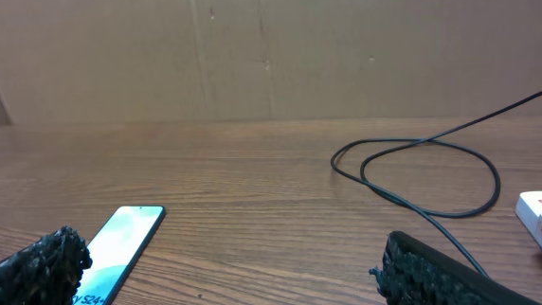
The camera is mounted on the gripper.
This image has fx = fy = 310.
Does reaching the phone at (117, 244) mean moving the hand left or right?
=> Going by the photo, left.
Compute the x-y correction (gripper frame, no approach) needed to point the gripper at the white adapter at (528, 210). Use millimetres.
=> You'd move 286 mm to the right and 123 mm down.
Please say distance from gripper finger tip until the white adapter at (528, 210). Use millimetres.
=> About 356 mm straight-line.
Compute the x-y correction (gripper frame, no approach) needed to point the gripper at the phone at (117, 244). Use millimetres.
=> The in-plane displacement from the gripper axis to the phone at (117, 244) amounts to 145 mm to the left and 207 mm down.
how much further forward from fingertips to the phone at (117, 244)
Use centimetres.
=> 20.8 cm ahead.
